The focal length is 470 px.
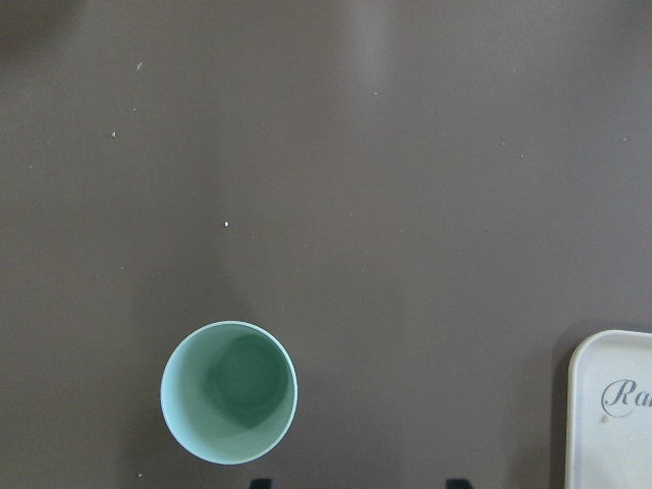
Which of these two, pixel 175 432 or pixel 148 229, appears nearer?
pixel 175 432

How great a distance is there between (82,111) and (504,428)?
15.74 inches

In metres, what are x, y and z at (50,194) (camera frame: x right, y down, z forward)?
(-0.210, -0.040, 0.360)

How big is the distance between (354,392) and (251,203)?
16.1 centimetres

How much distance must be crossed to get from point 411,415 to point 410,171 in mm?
183

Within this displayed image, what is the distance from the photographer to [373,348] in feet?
1.15

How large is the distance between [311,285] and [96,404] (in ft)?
0.57

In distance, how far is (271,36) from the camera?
0.39 m

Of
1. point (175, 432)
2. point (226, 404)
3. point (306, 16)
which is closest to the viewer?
point (175, 432)

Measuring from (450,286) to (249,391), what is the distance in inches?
6.61

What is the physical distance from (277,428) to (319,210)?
0.530 feet

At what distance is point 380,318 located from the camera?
0.35m

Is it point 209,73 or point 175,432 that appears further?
point 209,73

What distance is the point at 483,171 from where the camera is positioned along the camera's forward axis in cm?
37.3

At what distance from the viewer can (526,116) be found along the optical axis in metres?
0.38

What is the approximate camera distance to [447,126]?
0.38 meters

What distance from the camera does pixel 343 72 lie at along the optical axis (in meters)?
0.38

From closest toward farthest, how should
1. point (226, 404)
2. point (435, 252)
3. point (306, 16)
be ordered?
point (226, 404) → point (435, 252) → point (306, 16)

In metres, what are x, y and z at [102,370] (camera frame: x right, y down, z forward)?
(-0.162, 0.089, 0.342)

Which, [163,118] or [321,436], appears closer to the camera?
[321,436]

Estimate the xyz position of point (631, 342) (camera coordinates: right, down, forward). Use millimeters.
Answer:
(228, 71, 353)

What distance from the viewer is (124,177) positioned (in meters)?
0.36

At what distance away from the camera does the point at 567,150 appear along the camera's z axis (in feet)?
1.24
